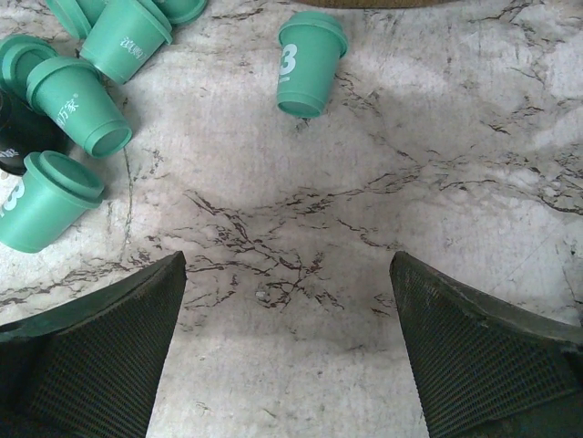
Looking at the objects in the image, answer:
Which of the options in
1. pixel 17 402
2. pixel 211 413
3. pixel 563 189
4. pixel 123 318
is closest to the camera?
pixel 17 402

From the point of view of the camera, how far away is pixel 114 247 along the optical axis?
0.181 meters

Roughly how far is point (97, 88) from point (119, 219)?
0.215ft

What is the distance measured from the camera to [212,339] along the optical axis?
17.1 cm

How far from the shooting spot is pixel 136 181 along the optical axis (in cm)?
18.9

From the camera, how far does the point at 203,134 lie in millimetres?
194

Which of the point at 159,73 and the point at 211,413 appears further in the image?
the point at 159,73

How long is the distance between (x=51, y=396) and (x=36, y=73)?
0.522ft

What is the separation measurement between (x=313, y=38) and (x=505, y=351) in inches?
6.09

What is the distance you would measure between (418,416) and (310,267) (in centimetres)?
8.4

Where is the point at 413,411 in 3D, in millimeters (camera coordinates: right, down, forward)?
(55, 87, 163)

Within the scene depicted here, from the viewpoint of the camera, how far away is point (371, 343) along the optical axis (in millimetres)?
169

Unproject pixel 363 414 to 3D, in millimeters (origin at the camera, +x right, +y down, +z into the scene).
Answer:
(32, 89, 163)

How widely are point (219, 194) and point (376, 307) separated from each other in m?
0.097

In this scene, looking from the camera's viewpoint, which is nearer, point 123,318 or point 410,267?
point 123,318

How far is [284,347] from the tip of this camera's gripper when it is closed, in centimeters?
4.7

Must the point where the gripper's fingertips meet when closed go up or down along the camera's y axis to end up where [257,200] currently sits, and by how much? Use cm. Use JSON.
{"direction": "up", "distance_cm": 2.9}

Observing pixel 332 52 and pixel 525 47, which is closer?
pixel 332 52

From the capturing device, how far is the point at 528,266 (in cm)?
17.6

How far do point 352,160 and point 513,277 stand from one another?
9.9cm

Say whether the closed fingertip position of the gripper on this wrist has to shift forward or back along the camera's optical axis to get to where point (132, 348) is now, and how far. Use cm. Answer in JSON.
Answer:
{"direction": "back", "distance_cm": 4.8}

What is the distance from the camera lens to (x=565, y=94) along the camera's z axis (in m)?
0.196

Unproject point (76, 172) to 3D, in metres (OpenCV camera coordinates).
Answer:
(-0.104, -0.024, 0.171)

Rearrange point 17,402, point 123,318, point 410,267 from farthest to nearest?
point 410,267, point 123,318, point 17,402

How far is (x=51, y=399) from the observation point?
0.067 metres

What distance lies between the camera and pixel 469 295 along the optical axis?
97 millimetres

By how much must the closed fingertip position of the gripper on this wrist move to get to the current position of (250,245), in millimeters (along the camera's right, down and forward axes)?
(-16, -6, 32)
